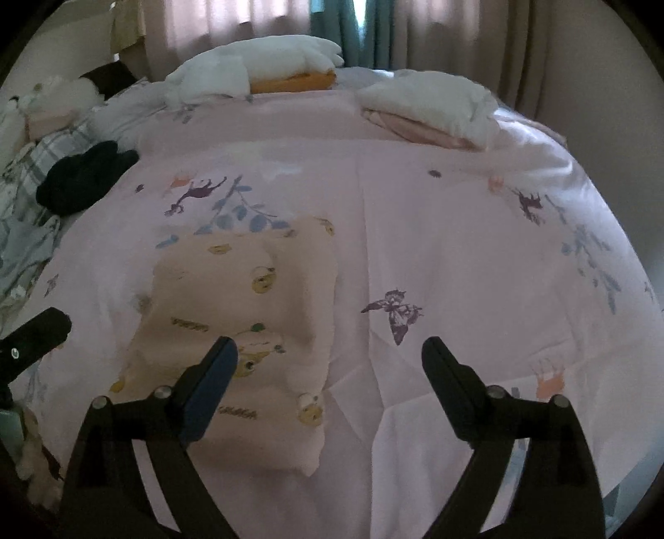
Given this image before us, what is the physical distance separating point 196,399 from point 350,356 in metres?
0.140

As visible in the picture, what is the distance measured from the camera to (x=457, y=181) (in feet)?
1.212

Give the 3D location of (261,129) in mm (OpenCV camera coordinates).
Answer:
(-157, -314, 491)

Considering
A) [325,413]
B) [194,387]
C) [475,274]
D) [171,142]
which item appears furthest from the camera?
[171,142]

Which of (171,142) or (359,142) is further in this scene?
(171,142)

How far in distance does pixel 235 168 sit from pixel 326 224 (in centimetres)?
25.0

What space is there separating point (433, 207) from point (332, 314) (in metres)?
0.215

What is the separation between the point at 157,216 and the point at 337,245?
0.999 feet

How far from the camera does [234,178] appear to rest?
39.0cm

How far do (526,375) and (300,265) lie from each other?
24.1 centimetres

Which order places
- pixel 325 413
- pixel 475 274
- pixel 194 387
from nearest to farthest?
1. pixel 194 387
2. pixel 325 413
3. pixel 475 274

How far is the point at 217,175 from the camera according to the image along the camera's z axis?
1.324ft

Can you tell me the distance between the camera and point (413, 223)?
30.1cm

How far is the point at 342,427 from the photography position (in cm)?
15.8

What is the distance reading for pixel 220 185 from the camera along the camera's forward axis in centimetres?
38.3

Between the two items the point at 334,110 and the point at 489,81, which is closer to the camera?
the point at 334,110

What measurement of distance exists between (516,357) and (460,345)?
0.202 ft

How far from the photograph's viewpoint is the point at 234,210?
1.086ft

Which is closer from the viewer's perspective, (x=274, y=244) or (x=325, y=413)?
(x=325, y=413)

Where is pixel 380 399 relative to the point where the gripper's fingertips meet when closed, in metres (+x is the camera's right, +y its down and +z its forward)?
(0.034, 0.058, 0.041)

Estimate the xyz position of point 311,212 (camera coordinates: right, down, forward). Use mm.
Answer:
(-26, -73, 312)

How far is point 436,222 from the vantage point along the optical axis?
0.305 meters

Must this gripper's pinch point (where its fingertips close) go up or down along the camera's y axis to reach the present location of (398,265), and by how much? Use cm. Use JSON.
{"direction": "up", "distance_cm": 4.2}

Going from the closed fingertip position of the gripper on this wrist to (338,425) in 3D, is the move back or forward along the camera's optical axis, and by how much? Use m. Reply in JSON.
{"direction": "forward", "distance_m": 0.030}

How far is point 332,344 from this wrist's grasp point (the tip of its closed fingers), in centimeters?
7.5

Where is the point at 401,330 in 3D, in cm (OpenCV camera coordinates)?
(5.9, 5.1, 21.0)

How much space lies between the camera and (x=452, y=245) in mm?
280
